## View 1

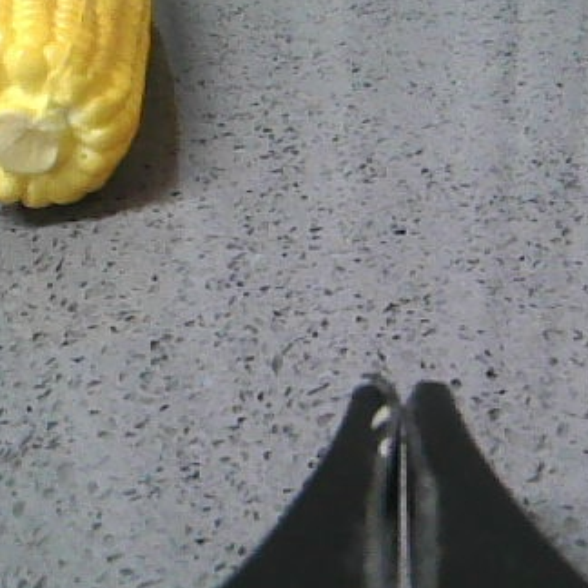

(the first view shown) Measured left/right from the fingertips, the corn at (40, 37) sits 7.9cm to the left.
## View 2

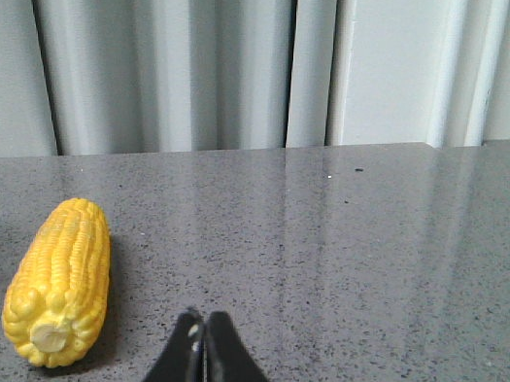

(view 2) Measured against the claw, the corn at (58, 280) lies left.
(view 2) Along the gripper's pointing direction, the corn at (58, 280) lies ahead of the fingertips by 11.0cm.
